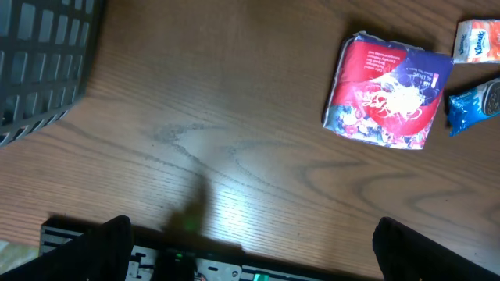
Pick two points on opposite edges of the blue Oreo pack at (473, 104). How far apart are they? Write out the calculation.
True span ≈ 4.5 cm
Edges: (468, 90), (480, 120)
Span in the image = √((480 − 468)² + (120 − 90)²) = 32 px
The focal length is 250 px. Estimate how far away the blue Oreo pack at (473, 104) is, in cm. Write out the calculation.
Depth = focal length × true span ÷ span in the image = 250 × 4.5 ÷ 32 = 35.2 cm
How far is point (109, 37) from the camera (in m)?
0.321
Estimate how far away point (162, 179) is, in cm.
37.3
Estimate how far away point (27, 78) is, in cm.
21.0
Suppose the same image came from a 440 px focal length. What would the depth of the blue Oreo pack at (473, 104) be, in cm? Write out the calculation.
Depth = focal length × true span ÷ span in the image = 440 × 4.5 ÷ 32 = 61.9 cm
